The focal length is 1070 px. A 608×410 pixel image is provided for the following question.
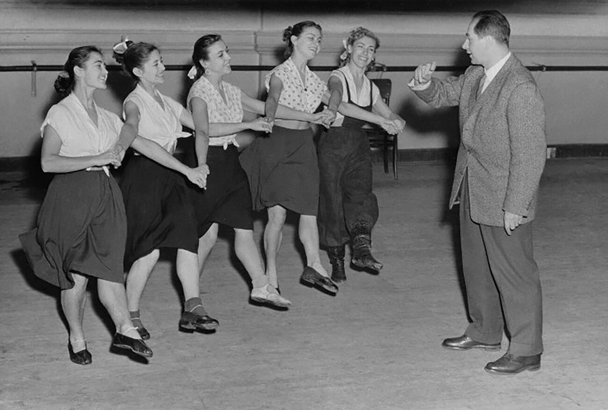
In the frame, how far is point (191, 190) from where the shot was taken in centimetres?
564

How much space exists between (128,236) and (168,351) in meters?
0.61

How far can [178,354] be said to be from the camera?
211 inches

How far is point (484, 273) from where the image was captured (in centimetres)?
531

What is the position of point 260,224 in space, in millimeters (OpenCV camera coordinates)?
(-332, 151, 8133)

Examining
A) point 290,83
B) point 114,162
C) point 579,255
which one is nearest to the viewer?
point 114,162

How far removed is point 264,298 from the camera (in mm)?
5816

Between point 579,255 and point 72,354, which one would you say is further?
point 579,255

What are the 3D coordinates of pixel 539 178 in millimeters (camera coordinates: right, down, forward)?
(1063, -121, 4836)

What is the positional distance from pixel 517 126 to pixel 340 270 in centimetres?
212

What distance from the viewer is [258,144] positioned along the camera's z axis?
20.6 feet

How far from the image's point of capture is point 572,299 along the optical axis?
638cm

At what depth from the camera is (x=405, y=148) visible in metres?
10.9

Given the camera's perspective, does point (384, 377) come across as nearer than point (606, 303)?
Yes

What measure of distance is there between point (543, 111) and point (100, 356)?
96.3 inches

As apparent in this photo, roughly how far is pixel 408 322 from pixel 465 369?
30.0 inches

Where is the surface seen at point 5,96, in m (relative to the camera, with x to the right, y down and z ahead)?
(-2.71, -0.99, 9.76)

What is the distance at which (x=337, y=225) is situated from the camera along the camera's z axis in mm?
6586

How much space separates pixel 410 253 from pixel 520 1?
4.53m

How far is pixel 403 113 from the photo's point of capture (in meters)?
10.8

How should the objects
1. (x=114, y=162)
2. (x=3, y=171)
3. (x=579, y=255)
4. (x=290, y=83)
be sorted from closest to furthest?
(x=114, y=162) → (x=290, y=83) → (x=579, y=255) → (x=3, y=171)

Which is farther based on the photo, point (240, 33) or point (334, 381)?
point (240, 33)

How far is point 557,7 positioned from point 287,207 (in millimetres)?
5931
